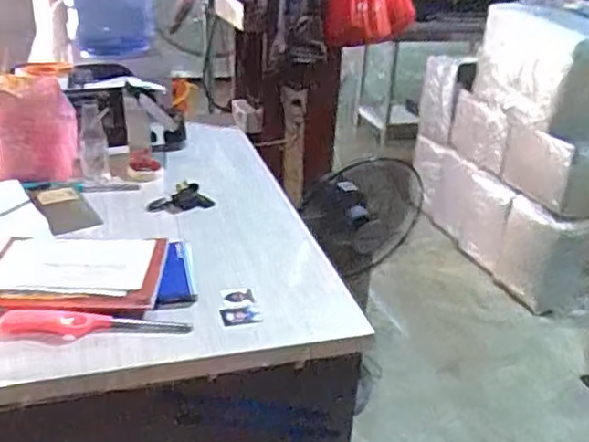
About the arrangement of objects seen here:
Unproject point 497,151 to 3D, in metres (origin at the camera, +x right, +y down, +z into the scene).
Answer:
(0.797, -0.275, 2.530)

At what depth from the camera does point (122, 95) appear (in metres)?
1.510

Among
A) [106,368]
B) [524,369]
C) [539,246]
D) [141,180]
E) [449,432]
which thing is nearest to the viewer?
[106,368]

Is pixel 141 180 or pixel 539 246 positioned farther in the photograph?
pixel 539 246

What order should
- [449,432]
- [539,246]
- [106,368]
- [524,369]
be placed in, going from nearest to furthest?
[106,368] → [449,432] → [524,369] → [539,246]

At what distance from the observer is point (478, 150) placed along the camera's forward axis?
2600 mm

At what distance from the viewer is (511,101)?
240.1cm

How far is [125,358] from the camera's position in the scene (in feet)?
2.898

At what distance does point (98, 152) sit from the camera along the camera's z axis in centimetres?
150.1

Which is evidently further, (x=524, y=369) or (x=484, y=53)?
(x=484, y=53)

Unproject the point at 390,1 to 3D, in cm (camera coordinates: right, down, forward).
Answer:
(26.4, -60.5, 177.3)

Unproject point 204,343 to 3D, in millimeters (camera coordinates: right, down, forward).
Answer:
(-131, 178, 935)

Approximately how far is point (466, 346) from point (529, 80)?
97.4 cm

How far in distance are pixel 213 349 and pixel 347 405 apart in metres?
0.266

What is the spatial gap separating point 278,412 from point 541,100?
1669 mm

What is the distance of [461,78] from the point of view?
2.778 meters

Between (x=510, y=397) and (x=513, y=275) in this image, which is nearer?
(x=510, y=397)

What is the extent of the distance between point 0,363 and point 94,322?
0.437ft

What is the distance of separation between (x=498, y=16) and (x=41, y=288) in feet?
6.112

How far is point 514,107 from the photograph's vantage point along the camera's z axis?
238.3 cm

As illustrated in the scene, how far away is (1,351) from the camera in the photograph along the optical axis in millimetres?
896

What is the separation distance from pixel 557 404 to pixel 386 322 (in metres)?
0.626

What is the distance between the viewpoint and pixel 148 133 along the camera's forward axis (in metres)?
1.561
